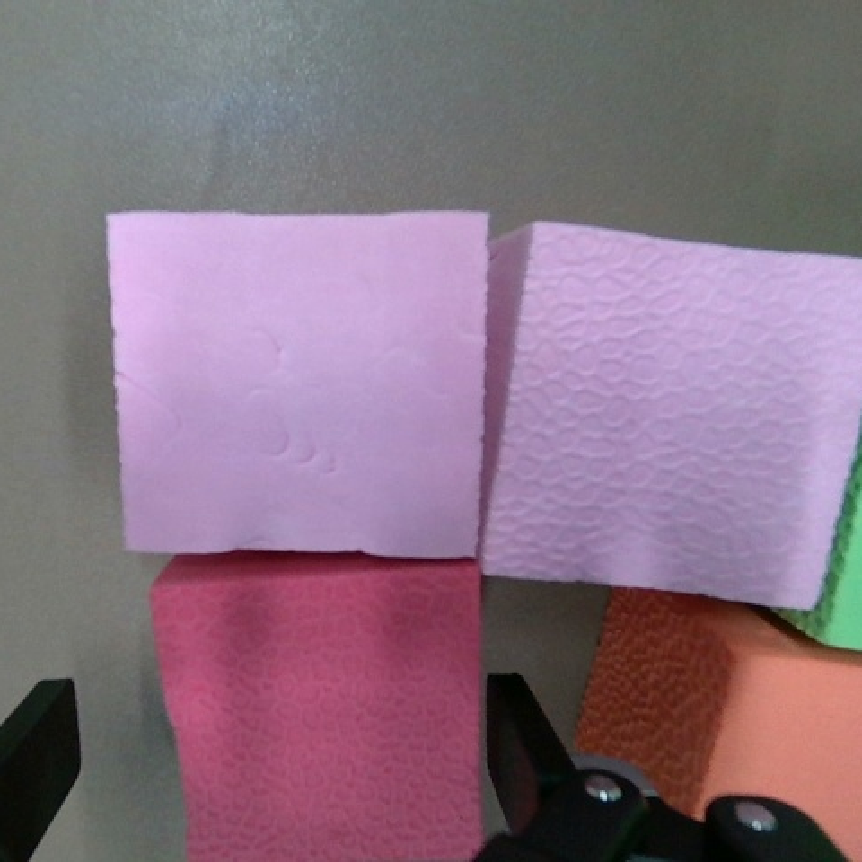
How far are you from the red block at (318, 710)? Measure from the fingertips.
I estimate 1.5in.

